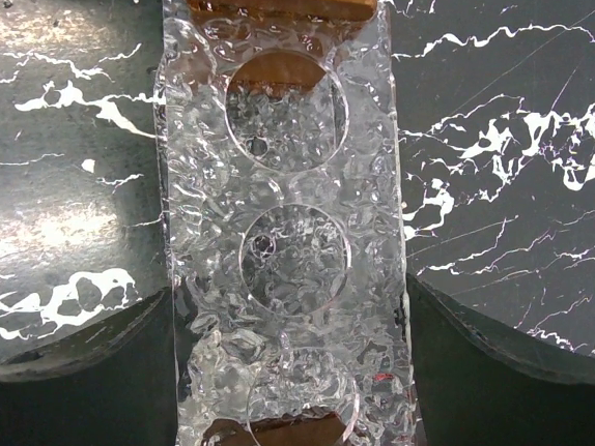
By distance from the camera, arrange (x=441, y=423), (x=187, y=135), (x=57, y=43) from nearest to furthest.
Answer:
1. (x=441, y=423)
2. (x=187, y=135)
3. (x=57, y=43)

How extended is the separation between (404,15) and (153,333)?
0.208m

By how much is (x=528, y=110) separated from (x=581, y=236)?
4.25 inches

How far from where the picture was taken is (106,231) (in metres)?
0.195

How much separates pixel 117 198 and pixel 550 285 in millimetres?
294

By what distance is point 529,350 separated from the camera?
7.8 centimetres

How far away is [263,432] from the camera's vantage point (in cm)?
12.6

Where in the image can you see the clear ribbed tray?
(282, 249)

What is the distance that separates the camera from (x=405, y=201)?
24.2 cm

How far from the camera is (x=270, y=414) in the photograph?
0.127 m

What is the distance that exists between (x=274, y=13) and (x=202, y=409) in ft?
0.412

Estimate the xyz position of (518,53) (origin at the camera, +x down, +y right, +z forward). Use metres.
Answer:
(-0.105, 0.137, 0.248)

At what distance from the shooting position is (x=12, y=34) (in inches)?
6.77

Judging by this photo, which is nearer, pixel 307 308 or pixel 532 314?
pixel 307 308

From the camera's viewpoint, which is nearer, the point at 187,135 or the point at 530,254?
the point at 187,135

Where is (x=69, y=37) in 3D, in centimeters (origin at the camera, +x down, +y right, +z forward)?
(-8.0, -9.8, 17.8)

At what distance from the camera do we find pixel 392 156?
141 mm

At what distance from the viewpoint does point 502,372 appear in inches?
2.84
